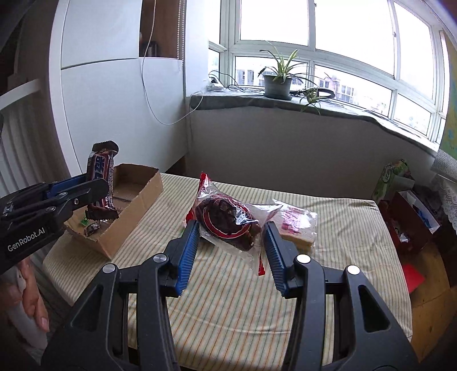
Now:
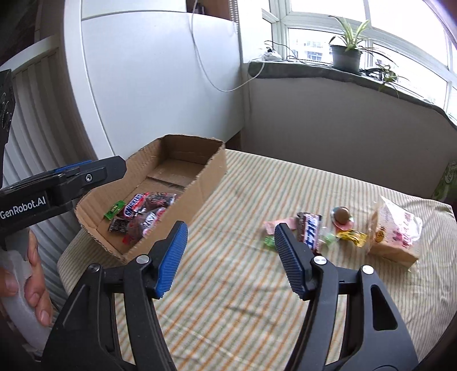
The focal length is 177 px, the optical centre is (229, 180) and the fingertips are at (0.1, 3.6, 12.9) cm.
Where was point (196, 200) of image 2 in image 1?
[140, 209]
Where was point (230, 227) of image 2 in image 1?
[163, 226]
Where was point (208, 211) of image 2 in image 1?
[148, 216]
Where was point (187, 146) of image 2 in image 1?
[134, 172]
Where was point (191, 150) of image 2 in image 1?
[136, 175]
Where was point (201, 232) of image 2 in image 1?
[144, 229]
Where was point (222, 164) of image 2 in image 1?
[157, 185]
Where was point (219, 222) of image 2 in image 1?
[156, 223]
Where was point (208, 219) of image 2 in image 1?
[149, 221]
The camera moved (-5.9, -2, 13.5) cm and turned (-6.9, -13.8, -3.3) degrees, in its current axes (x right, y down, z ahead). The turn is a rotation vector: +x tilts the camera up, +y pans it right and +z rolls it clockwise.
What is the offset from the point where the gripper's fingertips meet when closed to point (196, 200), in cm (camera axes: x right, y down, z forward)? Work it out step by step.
Same point in image 1: (140, 209)
Lens distortion: too large to triangulate
Depth by eye ≈ 25.5 cm
Right of the camera = (x - centre x) · depth / focal length = (196 - 229) · 25.5 / 177 = -4.8 cm
Down from the camera = (y - centre y) · depth / focal length = (200 - 180) · 25.5 / 177 = 2.9 cm
From the fingertips = (right, down, depth) - fingertips = (-4.8, 2.9, 25.5) - (0.1, 3.6, 12.9) = (-4.9, -0.7, 12.6) cm
Would the fingertips close on that exact spot? no
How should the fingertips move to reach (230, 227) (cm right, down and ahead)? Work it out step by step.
Same point in image 1: (163, 226)
Lens distortion: too large to triangulate
Depth by eye ≈ 24.4 cm
Right of the camera ≈ 0.2 cm
Down from the camera ≈ 6.7 cm
From the fingertips = (right, down, depth) - fingertips = (0.2, 6.7, 24.4) - (0.1, 3.6, 12.9) = (0.1, 3.1, 11.5) cm
Would the fingertips close on that exact spot? no
